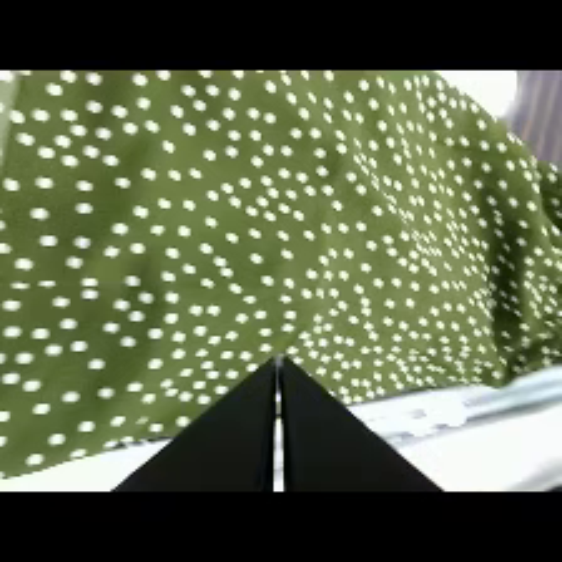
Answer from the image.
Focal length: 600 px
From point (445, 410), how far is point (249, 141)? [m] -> 0.296 m
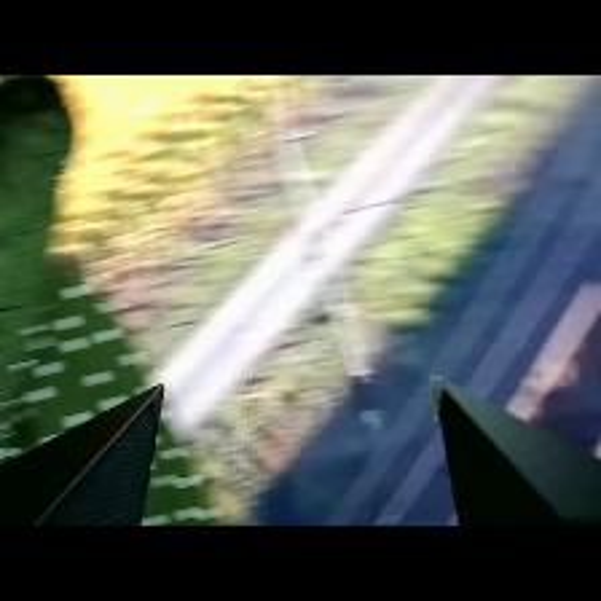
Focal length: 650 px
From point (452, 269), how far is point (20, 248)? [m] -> 0.199 m
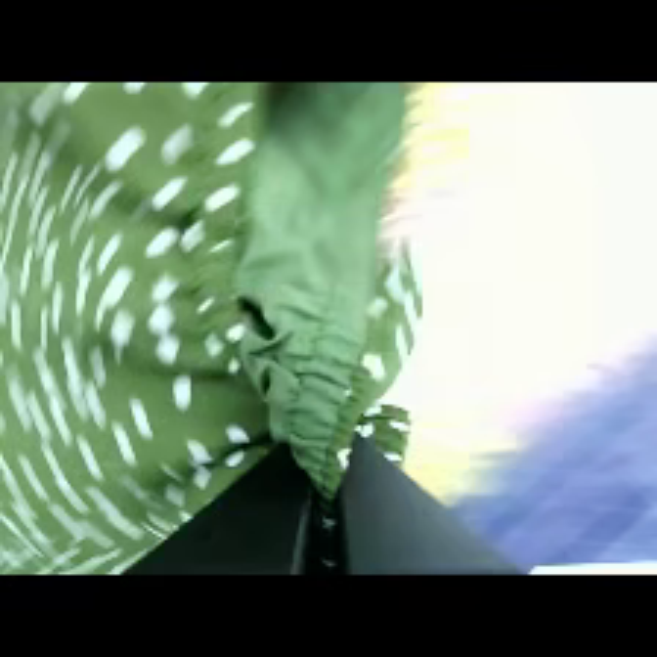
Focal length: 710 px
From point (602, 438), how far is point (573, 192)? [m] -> 0.096 m
